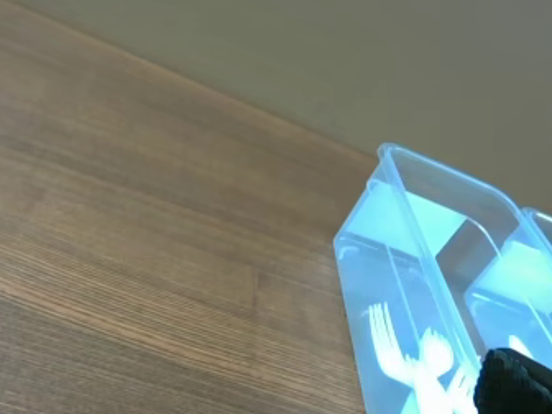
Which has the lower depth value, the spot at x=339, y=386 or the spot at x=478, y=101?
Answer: spot at x=339, y=386
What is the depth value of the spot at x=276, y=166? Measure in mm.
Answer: 537
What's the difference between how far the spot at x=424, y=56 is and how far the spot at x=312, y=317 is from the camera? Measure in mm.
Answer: 211
